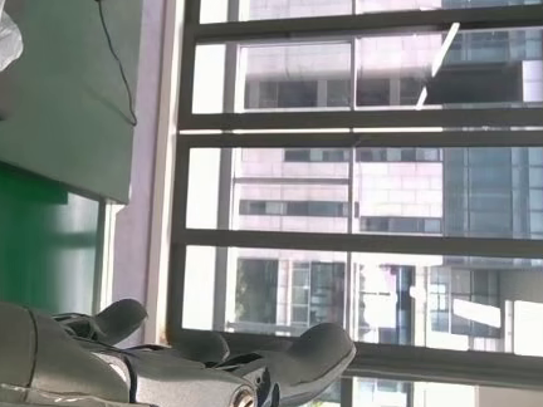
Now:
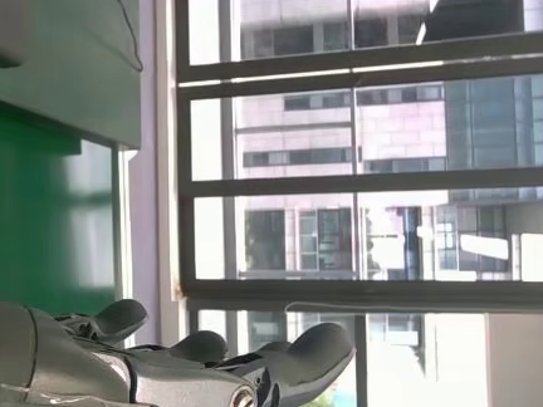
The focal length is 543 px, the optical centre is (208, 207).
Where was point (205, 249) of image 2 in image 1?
[194, 296]
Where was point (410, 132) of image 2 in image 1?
[407, 191]
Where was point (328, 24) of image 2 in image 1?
[332, 81]
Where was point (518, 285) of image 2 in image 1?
[510, 358]
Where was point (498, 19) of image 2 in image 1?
[497, 88]
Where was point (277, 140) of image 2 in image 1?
[275, 190]
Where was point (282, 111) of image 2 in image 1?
[281, 161]
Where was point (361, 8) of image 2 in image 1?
[364, 68]
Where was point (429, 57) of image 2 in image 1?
[428, 122]
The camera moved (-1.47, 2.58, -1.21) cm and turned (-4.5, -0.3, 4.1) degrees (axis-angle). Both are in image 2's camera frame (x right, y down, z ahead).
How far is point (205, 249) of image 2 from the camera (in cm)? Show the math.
Match in image 1: (194, 296)
Lens distortion: small
Corrected for the turn = (194, 296) rotated by (4.5, 0.3, -4.1) degrees = (202, 253)
Shift in y = 253 - 249 = 4 px, too small to triangulate
Depth by eye ≈ 289.1 cm
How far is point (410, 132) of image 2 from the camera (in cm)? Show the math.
Match in image 1: (407, 191)
Lens distortion: small
Corrected for the turn = (407, 191) rotated by (4.5, 0.3, -4.1) degrees = (408, 134)
Shift in x = 408 - 410 = -2 px, too small to triangulate
Depth by eye ≈ 262.0 cm
